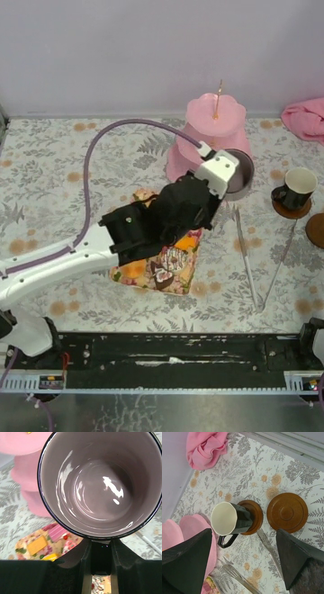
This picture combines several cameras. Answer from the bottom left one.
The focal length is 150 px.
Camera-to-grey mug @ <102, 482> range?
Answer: I'd estimate 14 cm.
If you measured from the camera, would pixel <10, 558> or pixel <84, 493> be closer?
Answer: Closer: pixel <84, 493>
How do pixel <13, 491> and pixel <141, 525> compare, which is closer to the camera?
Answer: Pixel <141, 525> is closer.
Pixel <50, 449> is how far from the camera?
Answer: Its depth is about 11 cm.
